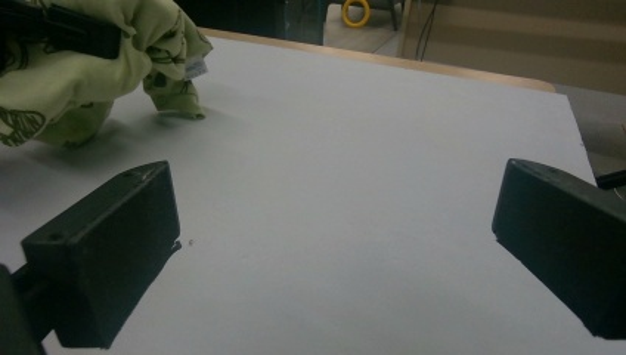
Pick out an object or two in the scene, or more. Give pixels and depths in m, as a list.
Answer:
- cloth [81,74]: 0.222 m

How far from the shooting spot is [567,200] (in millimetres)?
68

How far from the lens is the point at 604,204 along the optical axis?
6.3cm

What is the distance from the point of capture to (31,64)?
0.217 m

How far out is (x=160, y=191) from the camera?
80 millimetres

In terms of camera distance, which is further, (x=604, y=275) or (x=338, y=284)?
(x=338, y=284)

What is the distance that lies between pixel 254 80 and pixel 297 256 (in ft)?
0.948

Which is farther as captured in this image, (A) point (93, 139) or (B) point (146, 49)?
(A) point (93, 139)

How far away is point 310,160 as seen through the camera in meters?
0.279

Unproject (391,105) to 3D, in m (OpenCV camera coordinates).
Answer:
(0.090, -0.081, 0.365)

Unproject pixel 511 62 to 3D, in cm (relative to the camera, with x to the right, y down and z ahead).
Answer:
(84.7, -48.6, 135.5)

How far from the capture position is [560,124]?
1.090 ft

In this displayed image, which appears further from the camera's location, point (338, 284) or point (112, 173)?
point (112, 173)

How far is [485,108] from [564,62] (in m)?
1.279

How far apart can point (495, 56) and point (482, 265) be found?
1.474 m

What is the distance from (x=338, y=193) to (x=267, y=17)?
1542 mm

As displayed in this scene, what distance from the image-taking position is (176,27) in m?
0.268

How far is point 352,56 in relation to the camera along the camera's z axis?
0.555 metres
